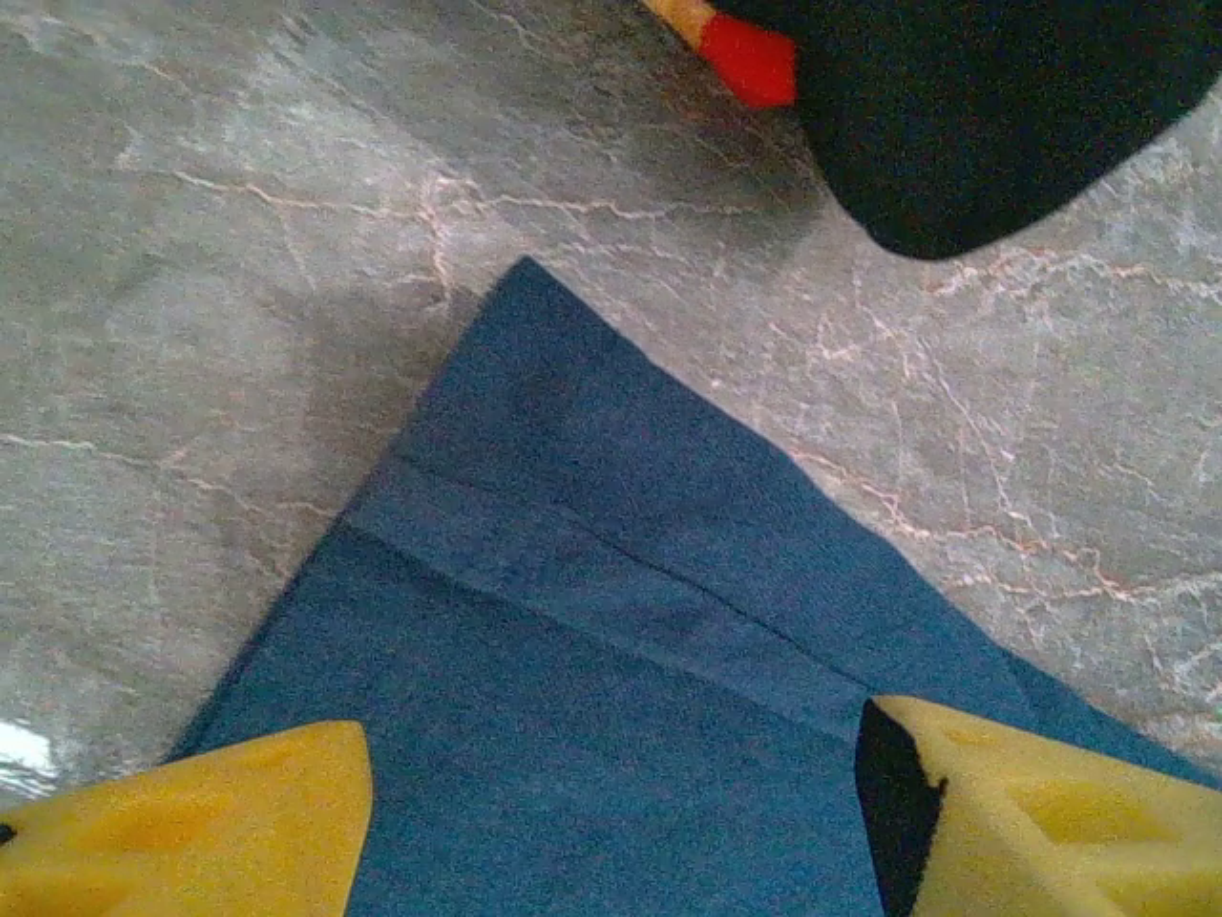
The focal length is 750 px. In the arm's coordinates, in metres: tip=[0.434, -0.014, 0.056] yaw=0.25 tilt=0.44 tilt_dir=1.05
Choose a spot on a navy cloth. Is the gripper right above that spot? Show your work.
Navy cloth: pixel (608, 639)
Going straight down, the gripper lands at: (544, 634)
Gap right in the picture ≈ 0.011 m
Gap up in the picture ≈ -0.002 m
Picture right, in the arm's axes = (cos(yaw), sin(yaw)) = (cos(0.25), sin(0.25)) = (0.969, 0.247)
Picture up, in the arm's axes = (-sin(yaw), cos(yaw)) = (-0.247, 0.969)
Move = gap right × picture right + gap up × picture up = 0.011 × (0.969, 0.247) + (-0.002) × (-0.247, 0.969) = (0.011, 0.001) m
Goal = tip + move = (0.434, -0.014) + (0.011, 0.001) = (0.445, -0.013) m
Distance to move = √(0.011² + 0.001²) = 0.011 m
Lined up (within 0.02 m)? 0.011 < 0.02, so yes
